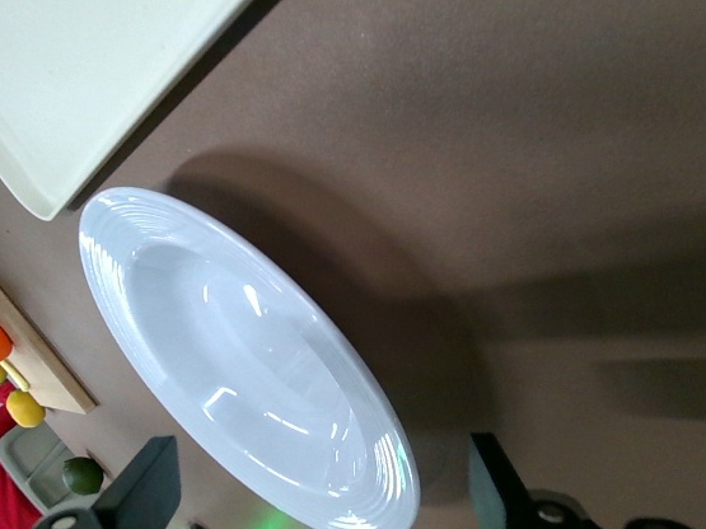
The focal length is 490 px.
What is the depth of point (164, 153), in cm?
23.1
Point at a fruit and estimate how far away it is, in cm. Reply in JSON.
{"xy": [82, 476], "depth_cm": 95.4}
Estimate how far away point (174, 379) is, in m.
0.31
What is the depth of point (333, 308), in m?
0.22
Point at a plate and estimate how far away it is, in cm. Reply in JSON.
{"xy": [232, 346], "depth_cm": 29.3}
